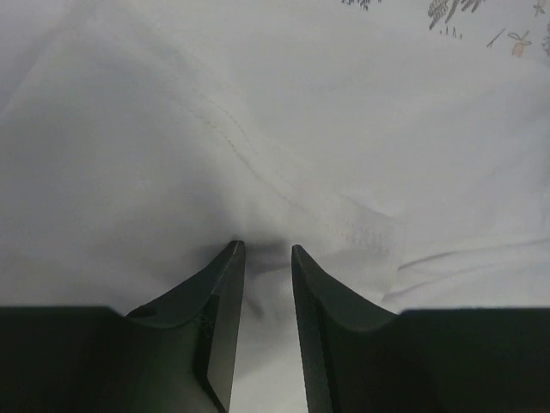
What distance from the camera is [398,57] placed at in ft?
0.532

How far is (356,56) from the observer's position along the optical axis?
0.153 meters

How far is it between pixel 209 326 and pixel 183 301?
0.014 metres

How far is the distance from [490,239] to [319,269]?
0.195 m

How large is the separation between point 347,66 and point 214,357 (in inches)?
5.27

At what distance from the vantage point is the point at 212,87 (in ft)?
0.430

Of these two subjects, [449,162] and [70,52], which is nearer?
[70,52]

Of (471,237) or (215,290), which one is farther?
(471,237)

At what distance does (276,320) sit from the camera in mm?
178

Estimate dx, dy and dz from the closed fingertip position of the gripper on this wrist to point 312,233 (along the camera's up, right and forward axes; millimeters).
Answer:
(6, 24, 23)

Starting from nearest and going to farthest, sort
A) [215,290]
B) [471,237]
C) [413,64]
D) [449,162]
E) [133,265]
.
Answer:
1. [215,290]
2. [133,265]
3. [413,64]
4. [449,162]
5. [471,237]

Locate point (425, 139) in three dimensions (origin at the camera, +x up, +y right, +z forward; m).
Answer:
(0.039, 0.087, 0.186)

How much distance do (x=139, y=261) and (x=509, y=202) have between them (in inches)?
9.73

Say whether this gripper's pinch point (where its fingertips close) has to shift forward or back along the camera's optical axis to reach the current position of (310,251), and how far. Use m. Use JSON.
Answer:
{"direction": "forward", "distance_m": 0.025}

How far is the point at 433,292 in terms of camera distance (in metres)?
0.231

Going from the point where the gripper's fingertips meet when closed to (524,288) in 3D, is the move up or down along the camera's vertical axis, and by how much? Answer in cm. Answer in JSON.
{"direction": "down", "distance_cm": 5.0}

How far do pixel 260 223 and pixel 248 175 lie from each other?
0.024 metres

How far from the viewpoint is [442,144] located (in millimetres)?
193

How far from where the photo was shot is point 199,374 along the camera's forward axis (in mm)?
63

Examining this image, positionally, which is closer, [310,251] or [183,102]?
[183,102]

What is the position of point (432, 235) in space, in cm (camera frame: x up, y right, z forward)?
(-1.6, 10.4, 21.3)

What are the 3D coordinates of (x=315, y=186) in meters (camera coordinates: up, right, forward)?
(0.011, 0.023, 0.165)

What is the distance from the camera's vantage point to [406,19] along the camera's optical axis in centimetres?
15.8

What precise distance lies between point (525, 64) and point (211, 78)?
19.5cm

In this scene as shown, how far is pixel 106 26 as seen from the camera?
4.38 inches

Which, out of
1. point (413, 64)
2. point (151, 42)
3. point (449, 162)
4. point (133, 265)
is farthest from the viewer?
point (449, 162)

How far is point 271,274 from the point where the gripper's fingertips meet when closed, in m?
0.023
